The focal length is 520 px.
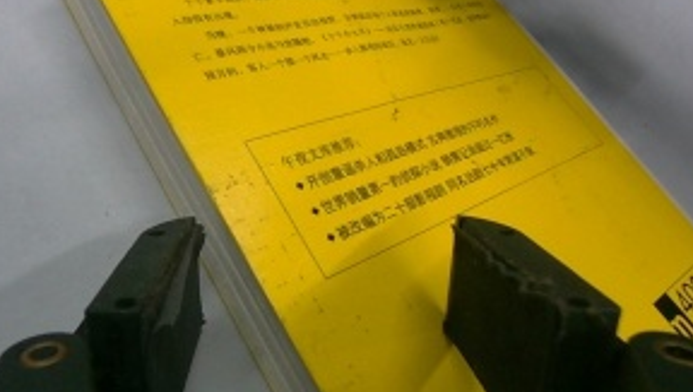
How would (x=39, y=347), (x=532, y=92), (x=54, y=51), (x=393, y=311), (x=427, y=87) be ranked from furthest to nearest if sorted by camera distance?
(x=532, y=92)
(x=427, y=87)
(x=54, y=51)
(x=393, y=311)
(x=39, y=347)

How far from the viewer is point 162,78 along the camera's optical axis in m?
0.109

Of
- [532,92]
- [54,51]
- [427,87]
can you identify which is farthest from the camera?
[532,92]

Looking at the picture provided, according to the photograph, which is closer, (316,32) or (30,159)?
(30,159)

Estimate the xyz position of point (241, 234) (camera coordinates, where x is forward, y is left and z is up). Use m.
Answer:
(0.097, 0.020, -0.007)

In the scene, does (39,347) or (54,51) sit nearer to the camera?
(39,347)

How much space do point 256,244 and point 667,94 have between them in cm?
23.8

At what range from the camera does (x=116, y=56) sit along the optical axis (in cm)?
11.5

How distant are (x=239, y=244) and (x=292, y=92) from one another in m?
0.045

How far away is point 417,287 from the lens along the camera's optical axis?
9.8 centimetres

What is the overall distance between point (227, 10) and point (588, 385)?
0.110 meters

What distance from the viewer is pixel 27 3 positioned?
12.8cm

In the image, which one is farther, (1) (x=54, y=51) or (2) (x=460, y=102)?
(2) (x=460, y=102)

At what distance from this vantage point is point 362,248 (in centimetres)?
9.8

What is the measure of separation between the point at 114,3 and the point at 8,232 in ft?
0.181

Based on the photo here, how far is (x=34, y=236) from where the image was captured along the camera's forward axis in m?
0.098

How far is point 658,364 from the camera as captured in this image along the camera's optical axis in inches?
2.57

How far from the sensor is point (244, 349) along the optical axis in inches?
4.20

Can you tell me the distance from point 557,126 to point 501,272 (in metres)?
0.106

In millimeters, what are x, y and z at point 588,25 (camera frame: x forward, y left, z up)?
(265, -113, 80)

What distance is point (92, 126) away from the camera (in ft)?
0.386

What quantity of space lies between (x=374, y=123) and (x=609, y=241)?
0.071 meters

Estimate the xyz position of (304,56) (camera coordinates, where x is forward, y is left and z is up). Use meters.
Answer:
(0.133, 0.011, 0.035)
